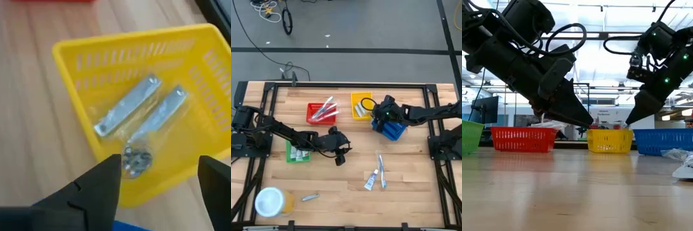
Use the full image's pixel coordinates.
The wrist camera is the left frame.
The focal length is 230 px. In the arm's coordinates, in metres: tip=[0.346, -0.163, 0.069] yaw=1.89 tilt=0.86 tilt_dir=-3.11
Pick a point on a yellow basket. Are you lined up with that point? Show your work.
Yellow basket: pixel (159, 109)
Going straight down, the gripper lands at: (125, 189)
Gap right in the image ~ 0.027 m
Gap up in the image ~ 0.071 m
Image right, in the arm's axes = (cos(yaw), sin(yaw)) = (cos(1.89), sin(1.89)) = (-0.314, 0.949)
Image up, in the arm's axes = (-sin(yaw), cos(yaw)) = (-0.949, -0.314)
Move = gap right * image right + gap up * image up = 0.027 * (-0.314, 0.949) + 0.071 * (-0.949, -0.314) = (-0.076, 0.003) m
New position = tip + move = (0.346, -0.163) + (-0.076, 0.003) = (0.270, -0.160) m
Length of the move = sqrt((-0.076)**2 + 0.003**2) = 0.076 m
Lined up (within 0.02 m)? 0.076 >= 0.02, so no
